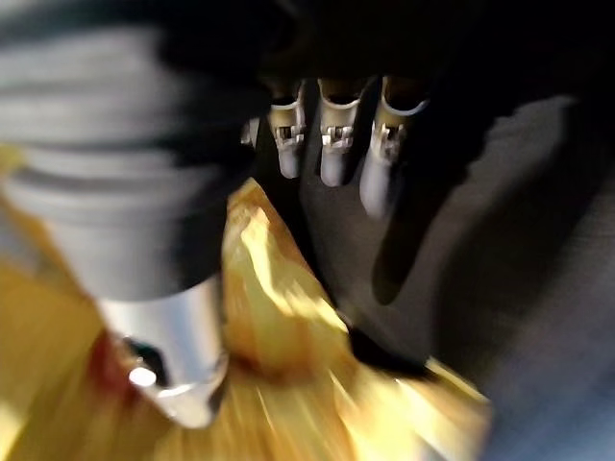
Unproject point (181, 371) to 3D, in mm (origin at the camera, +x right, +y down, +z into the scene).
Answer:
(-29, 33, 80)

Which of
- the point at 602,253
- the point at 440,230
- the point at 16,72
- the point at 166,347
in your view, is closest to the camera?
the point at 16,72

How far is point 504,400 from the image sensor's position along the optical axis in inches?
4.95

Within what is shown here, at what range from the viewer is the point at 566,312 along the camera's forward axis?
0.110 meters

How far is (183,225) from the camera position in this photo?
6.1 cm

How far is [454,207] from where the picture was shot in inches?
5.48

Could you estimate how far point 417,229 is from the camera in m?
0.153

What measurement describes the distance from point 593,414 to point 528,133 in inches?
4.20

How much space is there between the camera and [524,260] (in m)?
0.120

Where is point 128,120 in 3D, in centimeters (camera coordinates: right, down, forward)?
(-2.5, -1.9, 4.7)

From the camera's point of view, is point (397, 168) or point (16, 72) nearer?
point (16, 72)

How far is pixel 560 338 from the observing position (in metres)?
0.112

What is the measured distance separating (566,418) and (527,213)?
0.258ft

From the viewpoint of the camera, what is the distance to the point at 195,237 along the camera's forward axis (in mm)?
65

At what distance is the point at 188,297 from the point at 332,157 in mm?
111

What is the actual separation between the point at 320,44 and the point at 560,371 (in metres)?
0.138

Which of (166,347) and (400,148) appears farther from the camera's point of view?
(400,148)

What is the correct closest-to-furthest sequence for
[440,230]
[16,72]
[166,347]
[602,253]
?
[16,72] → [166,347] → [602,253] → [440,230]

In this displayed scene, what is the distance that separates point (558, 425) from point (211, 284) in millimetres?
141

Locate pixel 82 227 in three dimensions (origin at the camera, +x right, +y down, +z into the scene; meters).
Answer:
(-0.038, -0.003, 0.056)

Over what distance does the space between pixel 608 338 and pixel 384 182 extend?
98mm

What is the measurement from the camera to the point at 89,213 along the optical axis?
5.4 centimetres

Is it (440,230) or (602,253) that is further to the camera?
(440,230)
